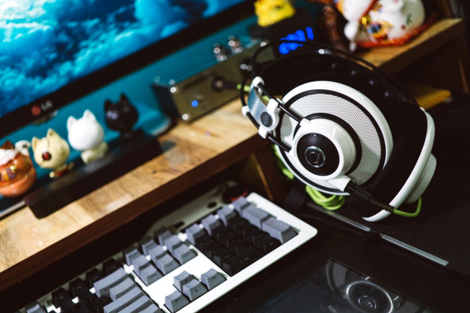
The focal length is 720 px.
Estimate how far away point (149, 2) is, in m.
0.810
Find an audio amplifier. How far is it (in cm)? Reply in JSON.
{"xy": [203, 87], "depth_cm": 83.8}
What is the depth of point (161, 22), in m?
0.829
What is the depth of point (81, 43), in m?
0.781
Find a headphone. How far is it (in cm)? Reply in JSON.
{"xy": [343, 127], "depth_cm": 61.8}
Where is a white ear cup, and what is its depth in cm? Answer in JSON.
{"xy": [344, 112], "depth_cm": 61.7}
